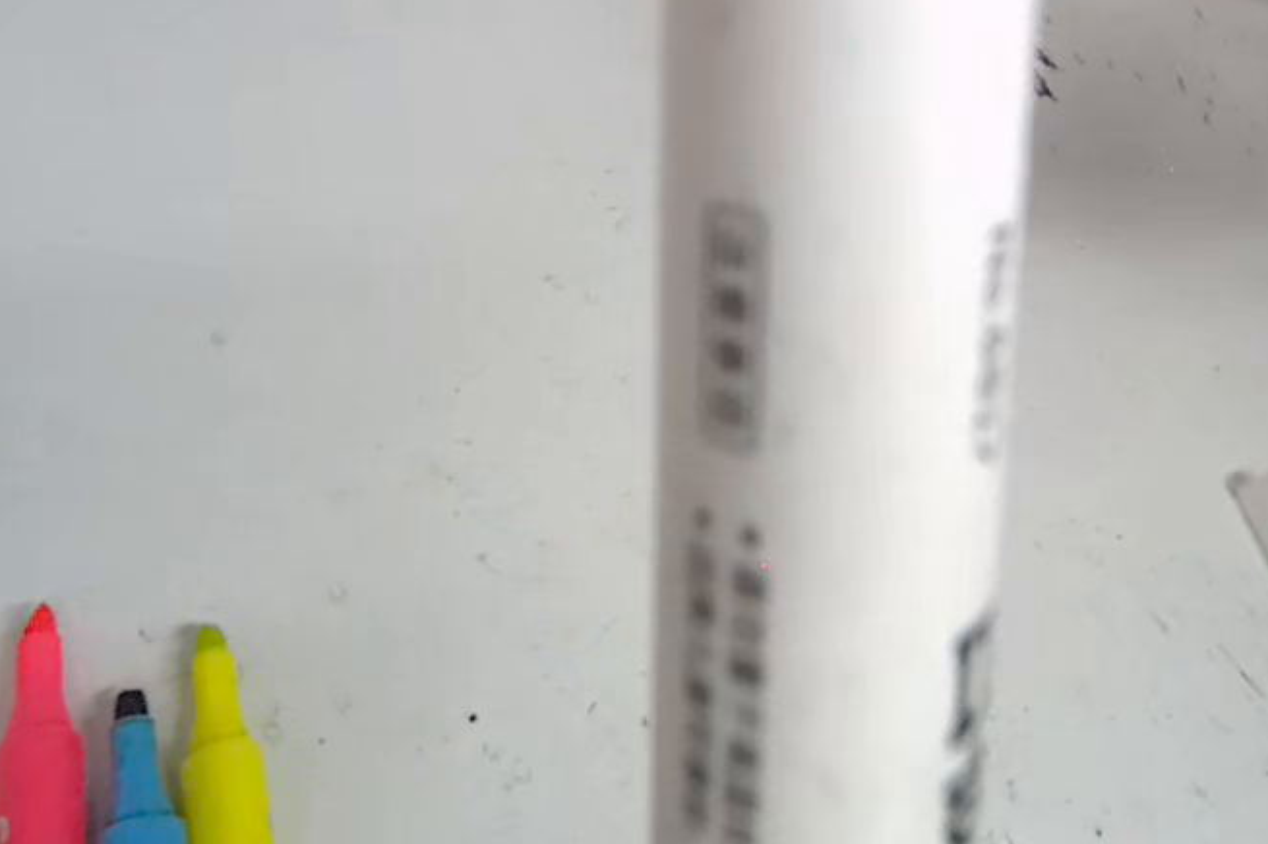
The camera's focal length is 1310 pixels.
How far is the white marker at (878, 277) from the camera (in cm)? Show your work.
Actual size ≈ 1.4 cm
Edges: (659, 273), (1019, 281)
Size in pixels = √((1019 − 659)² + (281 − 273)²) = 360 px
Distance from the camera = focal length × actual size / size in pixels = 1310 × 1.4 / 360 = 5.1 cm
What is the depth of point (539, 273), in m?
0.374
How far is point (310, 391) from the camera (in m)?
0.319
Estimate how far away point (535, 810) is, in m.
0.277
